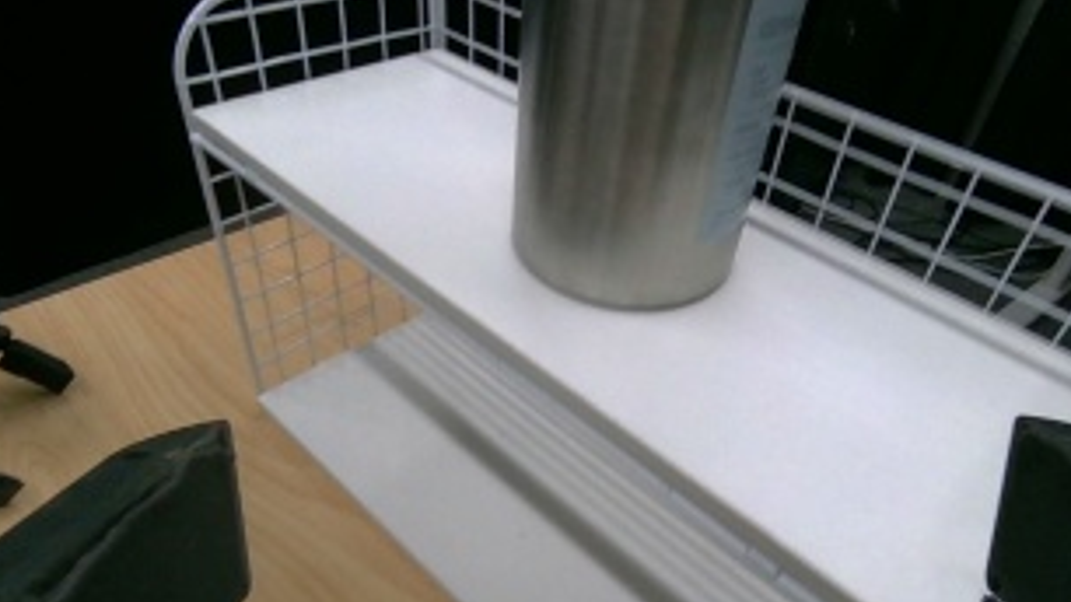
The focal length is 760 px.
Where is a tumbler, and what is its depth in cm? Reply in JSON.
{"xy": [652, 113], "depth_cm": 22.4}
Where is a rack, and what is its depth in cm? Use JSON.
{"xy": [925, 439], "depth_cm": 23.7}
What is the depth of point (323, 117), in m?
0.372
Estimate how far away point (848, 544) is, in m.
0.205
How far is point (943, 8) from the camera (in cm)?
188.4
